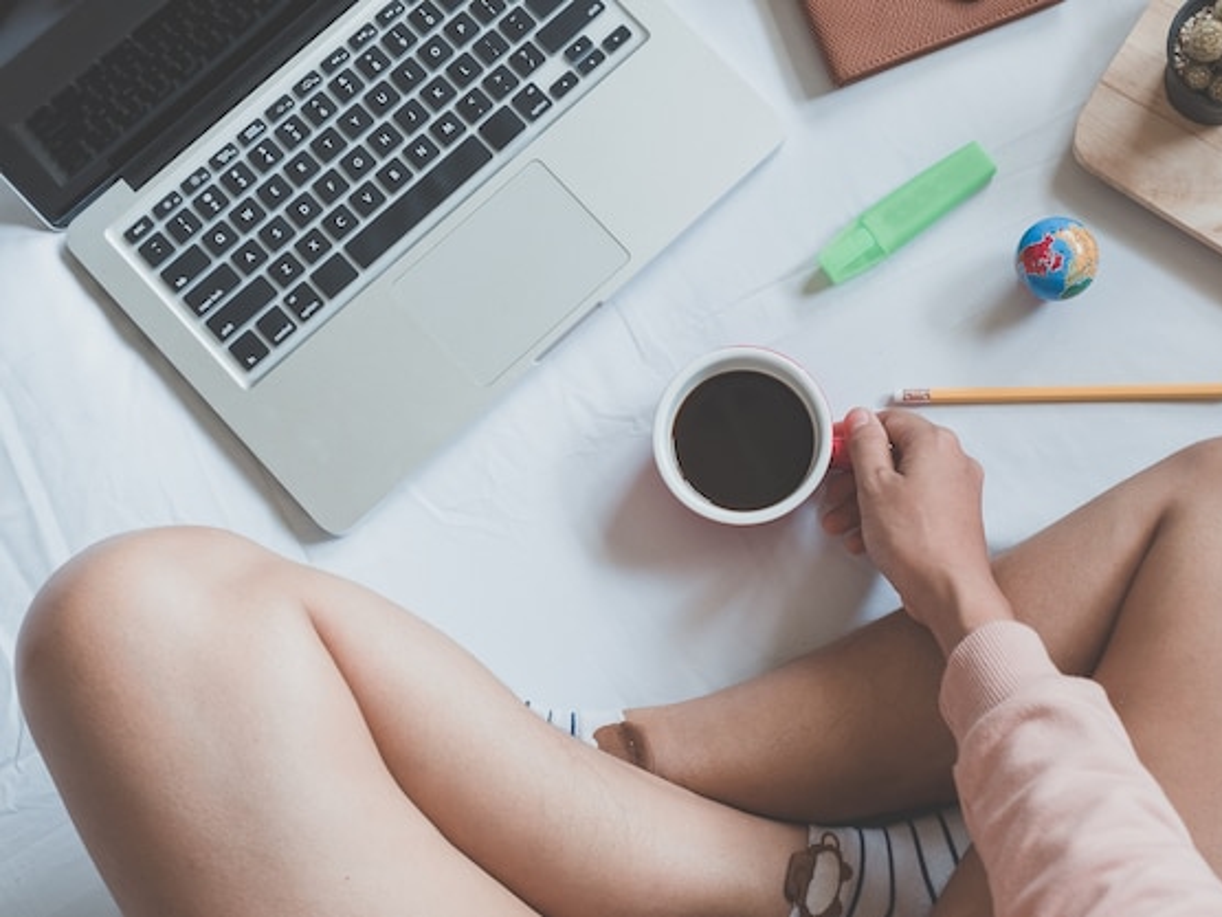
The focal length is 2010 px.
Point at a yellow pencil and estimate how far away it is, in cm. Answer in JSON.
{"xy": [1069, 392], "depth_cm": 105.5}
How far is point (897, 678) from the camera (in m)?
1.025
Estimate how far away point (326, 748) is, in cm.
91.0
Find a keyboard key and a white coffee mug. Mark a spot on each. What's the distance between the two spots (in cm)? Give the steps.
Keyboard key: pixel (418, 201), depth ~ 104.1 cm
White coffee mug: pixel (743, 436), depth ~ 103.4 cm
Difference in the image plane ~ 20.7 cm
Depth difference = 104.1 - 103.4 = 0.7 cm
Total distance = sqrt(difference in the image plane**2 + depth difference**2) = sqrt(20.7**2 + 0.7**2) = 20.7 cm
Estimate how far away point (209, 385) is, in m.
1.035
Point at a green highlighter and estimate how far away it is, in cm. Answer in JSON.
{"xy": [906, 212], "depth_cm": 106.4}
